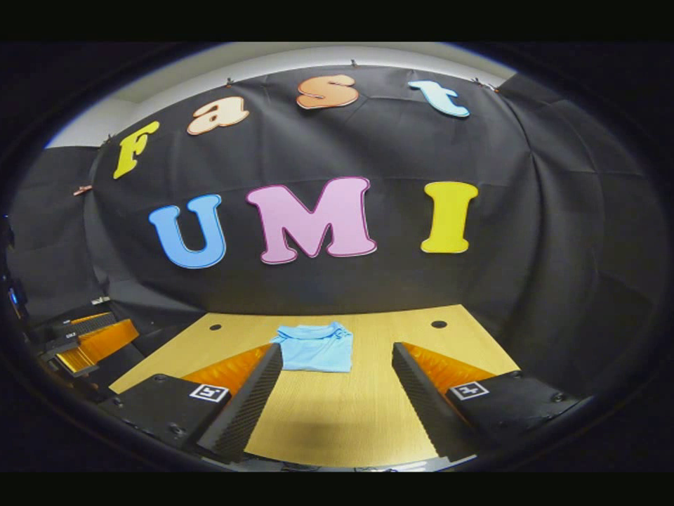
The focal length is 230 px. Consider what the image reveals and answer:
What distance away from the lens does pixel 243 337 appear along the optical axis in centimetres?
77.5

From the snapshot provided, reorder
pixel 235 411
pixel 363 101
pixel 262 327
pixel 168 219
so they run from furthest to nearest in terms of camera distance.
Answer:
pixel 262 327, pixel 168 219, pixel 363 101, pixel 235 411

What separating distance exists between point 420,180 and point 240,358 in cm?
67.5

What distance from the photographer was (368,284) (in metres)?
0.782

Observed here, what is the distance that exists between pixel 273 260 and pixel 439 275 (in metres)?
0.599

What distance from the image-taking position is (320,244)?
72.4 cm

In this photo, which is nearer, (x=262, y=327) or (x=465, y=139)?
(x=465, y=139)

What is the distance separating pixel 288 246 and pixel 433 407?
0.702 metres

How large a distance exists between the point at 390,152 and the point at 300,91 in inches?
13.74

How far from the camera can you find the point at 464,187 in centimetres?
61.6

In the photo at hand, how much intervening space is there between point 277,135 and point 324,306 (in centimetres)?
69.9

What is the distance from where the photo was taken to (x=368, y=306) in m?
0.826

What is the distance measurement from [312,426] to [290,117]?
92.2cm

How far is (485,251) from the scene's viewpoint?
711 mm

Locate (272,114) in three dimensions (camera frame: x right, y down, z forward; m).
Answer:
(-0.198, -0.488, 0.549)

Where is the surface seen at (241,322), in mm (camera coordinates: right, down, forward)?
(-421, 347, 878)

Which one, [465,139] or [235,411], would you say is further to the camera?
[465,139]

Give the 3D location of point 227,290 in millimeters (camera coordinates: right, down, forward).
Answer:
(-434, 167, 805)

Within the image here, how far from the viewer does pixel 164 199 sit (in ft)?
2.011

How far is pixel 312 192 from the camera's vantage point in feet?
2.141

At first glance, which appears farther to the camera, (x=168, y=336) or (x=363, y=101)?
(x=168, y=336)

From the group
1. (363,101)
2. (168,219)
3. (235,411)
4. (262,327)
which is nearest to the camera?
(235,411)

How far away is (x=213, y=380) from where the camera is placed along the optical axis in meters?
0.082
